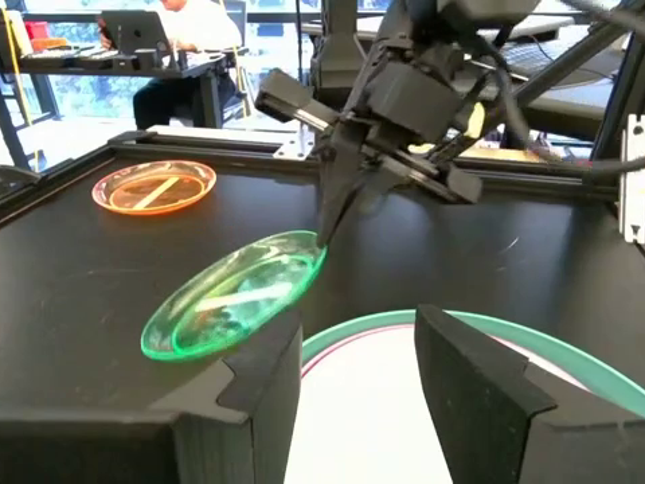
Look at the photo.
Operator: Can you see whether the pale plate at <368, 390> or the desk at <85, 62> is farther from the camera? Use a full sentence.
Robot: For the pale plate at <368, 390> versus the desk at <85, 62>, the deeper object is the desk.
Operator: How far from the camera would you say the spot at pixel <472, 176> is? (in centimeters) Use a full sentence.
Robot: The estimated depth of the spot at pixel <472, 176> from the camera is 32.1 cm.
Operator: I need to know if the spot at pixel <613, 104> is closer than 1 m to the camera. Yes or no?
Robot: Yes.
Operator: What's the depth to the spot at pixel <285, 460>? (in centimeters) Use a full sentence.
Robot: The z-distance from the camera to the spot at pixel <285, 460> is 8.3 cm.
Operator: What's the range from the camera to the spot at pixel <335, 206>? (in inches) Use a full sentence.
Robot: In this image, the depth of the spot at pixel <335, 206> is roughly 12.3 in.
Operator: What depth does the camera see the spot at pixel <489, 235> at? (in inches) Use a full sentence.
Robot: Along the camera's viewing axis, the spot at pixel <489, 235> is 19.5 in out.
